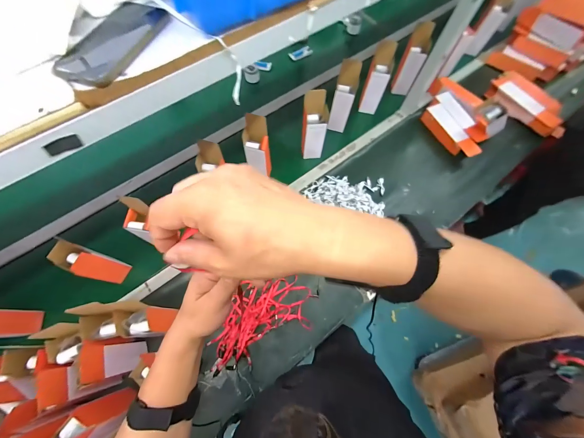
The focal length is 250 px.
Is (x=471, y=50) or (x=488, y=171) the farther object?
(x=471, y=50)

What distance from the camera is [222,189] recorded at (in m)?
0.164

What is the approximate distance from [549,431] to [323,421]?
21.3cm

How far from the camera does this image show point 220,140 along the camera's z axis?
90.9 cm

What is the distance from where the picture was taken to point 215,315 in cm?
30.2

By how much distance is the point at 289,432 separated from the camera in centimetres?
30.5

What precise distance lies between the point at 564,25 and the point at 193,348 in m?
1.632

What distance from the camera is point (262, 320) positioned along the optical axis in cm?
70.4

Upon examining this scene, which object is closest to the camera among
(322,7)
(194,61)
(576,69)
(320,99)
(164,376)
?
(164,376)

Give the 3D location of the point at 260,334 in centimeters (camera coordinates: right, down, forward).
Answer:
(-8.6, 31.9, 69.5)

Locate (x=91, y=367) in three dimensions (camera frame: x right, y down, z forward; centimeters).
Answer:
(-38.6, 28.6, 48.6)

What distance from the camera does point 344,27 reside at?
1166 mm

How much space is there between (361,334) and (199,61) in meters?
1.389

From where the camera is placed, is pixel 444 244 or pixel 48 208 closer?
pixel 444 244

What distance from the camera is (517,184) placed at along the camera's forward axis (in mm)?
1276

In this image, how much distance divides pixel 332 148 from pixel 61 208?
43.82 inches

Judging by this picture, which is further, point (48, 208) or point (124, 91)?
point (48, 208)

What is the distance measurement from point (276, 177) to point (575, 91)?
4.411 feet

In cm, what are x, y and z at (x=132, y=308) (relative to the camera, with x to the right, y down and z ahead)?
(-34.5, 19.5, 54.6)

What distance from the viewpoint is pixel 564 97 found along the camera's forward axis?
3.690ft

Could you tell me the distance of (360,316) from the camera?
1.376 meters

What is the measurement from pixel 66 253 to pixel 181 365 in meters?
0.495

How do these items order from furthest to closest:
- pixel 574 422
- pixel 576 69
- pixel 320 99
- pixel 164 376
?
pixel 576 69 → pixel 320 99 → pixel 164 376 → pixel 574 422
